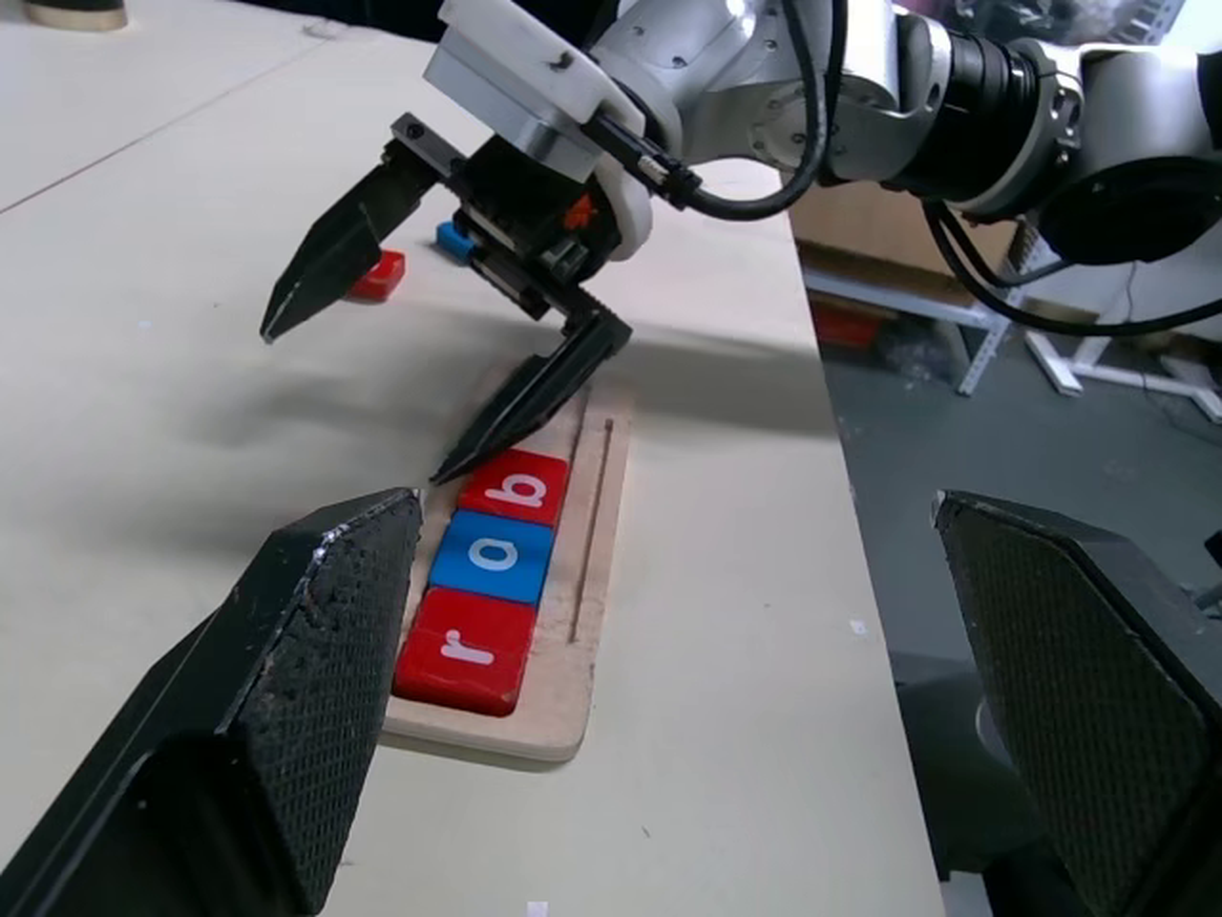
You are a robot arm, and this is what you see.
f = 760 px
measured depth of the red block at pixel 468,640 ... 21 cm
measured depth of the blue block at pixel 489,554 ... 23 cm
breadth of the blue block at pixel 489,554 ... 3 cm
